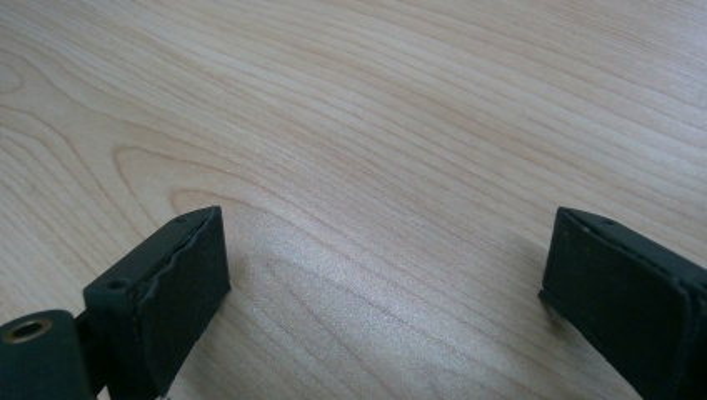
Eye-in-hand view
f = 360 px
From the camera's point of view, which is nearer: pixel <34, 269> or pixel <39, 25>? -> Pixel <34, 269>
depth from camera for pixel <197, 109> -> 12.4 cm
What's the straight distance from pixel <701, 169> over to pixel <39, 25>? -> 24.5 cm
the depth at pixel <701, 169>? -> 11.3 cm
